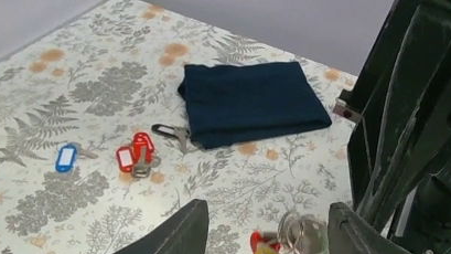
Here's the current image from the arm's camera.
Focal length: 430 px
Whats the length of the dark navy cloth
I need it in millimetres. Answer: 217 millimetres
